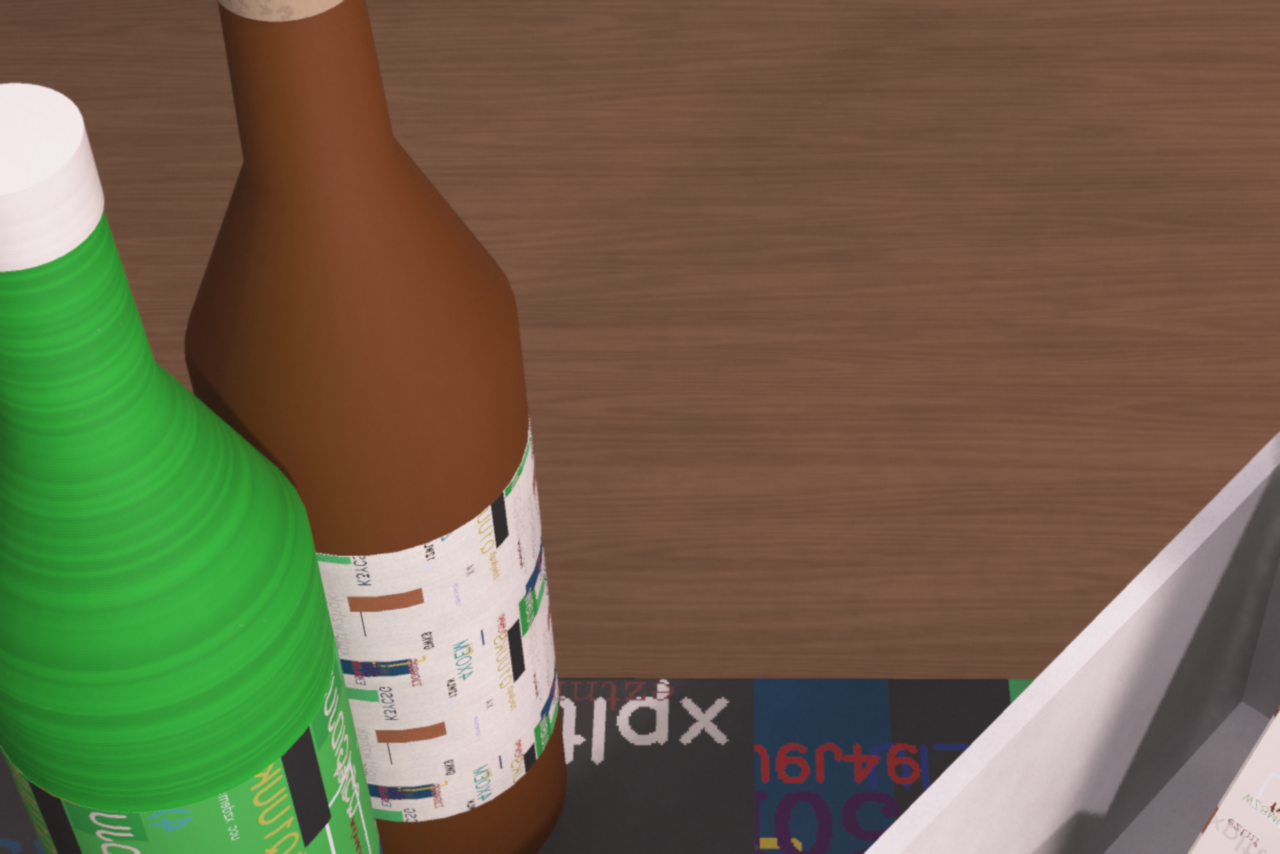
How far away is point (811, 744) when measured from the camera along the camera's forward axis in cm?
66.8

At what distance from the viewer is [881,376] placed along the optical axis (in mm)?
1682

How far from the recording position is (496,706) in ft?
1.926

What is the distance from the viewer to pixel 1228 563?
58.6 cm

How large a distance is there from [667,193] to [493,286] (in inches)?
51.84

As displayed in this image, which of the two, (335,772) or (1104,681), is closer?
(335,772)

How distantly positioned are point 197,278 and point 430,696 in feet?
4.122

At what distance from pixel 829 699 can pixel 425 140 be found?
126.2 centimetres

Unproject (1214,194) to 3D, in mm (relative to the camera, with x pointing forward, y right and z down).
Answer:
(1801, 447, -181)

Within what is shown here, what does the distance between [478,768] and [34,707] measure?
16.3cm

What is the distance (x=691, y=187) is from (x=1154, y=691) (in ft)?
4.151

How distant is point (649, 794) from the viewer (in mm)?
659

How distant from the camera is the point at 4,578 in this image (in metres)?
0.450

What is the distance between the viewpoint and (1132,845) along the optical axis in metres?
0.638

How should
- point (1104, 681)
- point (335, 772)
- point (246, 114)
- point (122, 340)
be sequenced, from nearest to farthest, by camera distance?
1. point (122, 340)
2. point (246, 114)
3. point (335, 772)
4. point (1104, 681)

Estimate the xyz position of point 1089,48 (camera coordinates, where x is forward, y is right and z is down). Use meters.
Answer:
(1.928, 0.375, -0.315)

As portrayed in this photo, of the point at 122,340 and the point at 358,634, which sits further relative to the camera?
the point at 358,634

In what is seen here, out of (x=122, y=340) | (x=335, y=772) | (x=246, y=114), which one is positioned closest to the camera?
(x=122, y=340)

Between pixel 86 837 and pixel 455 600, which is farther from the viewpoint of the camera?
pixel 455 600

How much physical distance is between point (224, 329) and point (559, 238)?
1.300 meters

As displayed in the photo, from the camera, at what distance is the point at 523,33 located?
1.969 meters

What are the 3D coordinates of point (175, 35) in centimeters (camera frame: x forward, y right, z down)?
(198.5, -39.9, -33.6)

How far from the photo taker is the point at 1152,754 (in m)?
0.623
